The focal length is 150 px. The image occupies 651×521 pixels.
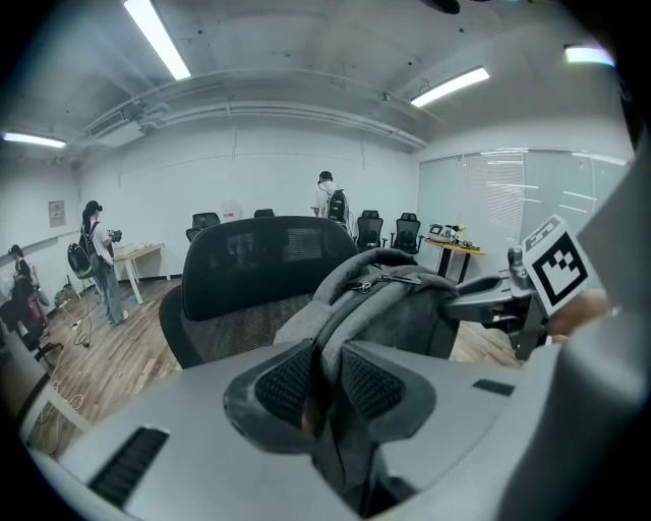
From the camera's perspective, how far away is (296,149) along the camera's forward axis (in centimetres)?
237.7

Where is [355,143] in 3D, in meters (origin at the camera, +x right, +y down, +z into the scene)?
(0.645, -2.384, 2.605)

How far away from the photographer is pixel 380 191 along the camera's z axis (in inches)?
117.22

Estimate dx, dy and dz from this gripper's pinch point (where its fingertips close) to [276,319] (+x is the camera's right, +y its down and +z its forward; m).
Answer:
(-0.108, 0.067, 0.196)

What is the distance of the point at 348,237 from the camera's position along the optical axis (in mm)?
310

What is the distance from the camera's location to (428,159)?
2.56 m

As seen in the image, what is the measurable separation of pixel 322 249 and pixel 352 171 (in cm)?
305.7

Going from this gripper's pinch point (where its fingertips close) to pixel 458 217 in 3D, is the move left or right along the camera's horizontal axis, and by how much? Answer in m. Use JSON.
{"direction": "right", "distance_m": 2.520}

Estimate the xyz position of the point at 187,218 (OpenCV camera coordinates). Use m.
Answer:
(-2.395, -0.781, 2.136)

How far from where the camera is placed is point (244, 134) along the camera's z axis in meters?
2.06

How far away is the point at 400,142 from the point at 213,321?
4354 mm

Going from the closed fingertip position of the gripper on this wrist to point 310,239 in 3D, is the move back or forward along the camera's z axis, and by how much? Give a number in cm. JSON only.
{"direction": "forward", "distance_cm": 18.9}

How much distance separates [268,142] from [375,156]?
2.15 meters

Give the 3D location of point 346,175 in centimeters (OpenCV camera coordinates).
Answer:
(44.4, -168.4, 272.4)

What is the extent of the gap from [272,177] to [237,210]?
2.701 ft

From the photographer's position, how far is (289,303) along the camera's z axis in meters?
0.33

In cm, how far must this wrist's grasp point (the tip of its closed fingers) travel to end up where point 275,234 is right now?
22.5

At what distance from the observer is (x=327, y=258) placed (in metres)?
0.31

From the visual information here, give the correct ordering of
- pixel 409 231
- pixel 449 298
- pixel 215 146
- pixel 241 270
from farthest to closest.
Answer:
pixel 409 231 > pixel 215 146 > pixel 241 270 > pixel 449 298

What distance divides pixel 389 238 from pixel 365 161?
1736mm

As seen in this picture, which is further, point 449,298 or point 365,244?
point 365,244

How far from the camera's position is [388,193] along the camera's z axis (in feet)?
9.93

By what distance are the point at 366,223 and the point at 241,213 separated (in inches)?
91.24

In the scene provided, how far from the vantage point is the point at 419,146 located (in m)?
2.58

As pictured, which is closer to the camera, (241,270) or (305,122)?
(241,270)

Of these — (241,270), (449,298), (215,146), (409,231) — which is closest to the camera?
(449,298)

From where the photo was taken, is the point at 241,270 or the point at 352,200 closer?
the point at 241,270
